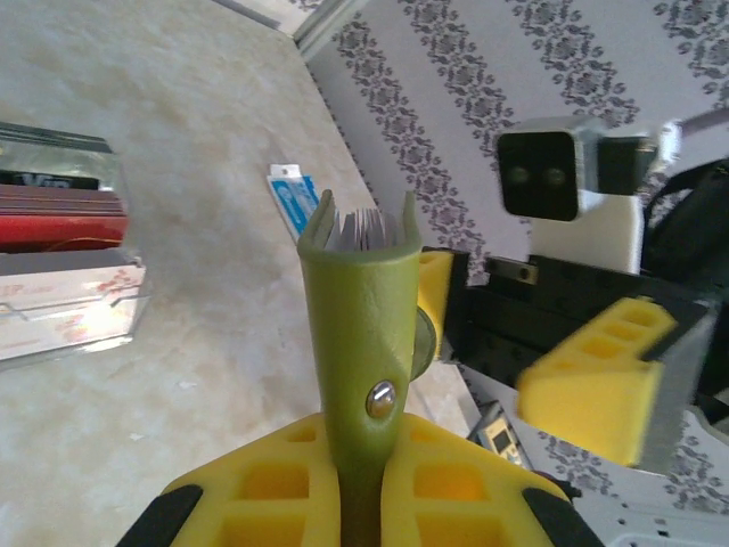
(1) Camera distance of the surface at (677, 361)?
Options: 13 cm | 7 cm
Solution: 13 cm
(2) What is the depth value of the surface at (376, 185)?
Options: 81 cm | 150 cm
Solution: 81 cm
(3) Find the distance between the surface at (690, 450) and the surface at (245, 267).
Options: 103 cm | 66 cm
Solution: 66 cm
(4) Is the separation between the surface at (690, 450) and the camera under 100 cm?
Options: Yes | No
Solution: Yes
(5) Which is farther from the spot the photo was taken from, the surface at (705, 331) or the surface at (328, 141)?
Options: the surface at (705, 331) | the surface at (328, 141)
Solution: the surface at (328, 141)
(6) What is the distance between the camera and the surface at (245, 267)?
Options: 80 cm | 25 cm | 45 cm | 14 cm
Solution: 45 cm
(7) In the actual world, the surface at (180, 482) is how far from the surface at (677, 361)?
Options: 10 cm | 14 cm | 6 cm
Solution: 14 cm
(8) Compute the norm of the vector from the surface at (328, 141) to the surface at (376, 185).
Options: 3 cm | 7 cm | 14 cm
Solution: 14 cm
